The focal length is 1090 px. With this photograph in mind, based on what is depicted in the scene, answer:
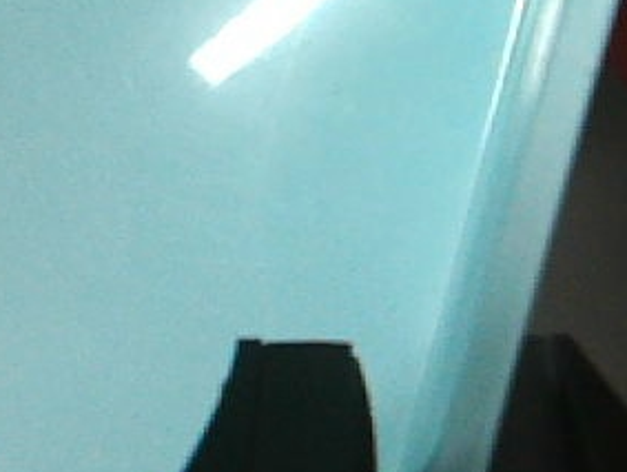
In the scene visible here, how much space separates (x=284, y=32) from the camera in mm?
189

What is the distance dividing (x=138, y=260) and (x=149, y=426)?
2.8 centimetres

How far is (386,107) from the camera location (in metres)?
0.185

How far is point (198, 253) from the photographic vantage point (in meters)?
0.192

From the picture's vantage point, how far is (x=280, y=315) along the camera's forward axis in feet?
0.622

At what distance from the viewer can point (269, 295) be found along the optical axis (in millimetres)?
190

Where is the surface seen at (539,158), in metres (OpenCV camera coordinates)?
(0.022, -0.007, 0.105)

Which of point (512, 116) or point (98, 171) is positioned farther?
point (98, 171)

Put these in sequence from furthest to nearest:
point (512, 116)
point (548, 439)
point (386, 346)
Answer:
point (386, 346), point (512, 116), point (548, 439)

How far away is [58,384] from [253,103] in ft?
0.192

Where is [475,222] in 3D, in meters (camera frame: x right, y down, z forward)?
(0.026, -0.002, 0.177)

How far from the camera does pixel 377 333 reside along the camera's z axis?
7.30 inches

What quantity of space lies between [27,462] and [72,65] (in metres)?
0.068

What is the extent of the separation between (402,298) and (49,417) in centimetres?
6.4

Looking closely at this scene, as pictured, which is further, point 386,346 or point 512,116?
point 386,346

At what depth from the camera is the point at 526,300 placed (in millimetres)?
100

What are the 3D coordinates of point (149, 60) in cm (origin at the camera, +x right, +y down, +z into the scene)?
(-2.9, -3.1, 19.2)

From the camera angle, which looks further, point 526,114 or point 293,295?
point 293,295

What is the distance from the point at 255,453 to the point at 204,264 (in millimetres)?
101

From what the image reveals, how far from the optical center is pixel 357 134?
0.610ft

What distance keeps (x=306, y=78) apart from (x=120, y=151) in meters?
0.035

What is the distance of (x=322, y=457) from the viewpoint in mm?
92

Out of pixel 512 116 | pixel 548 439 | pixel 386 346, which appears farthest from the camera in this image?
pixel 386 346
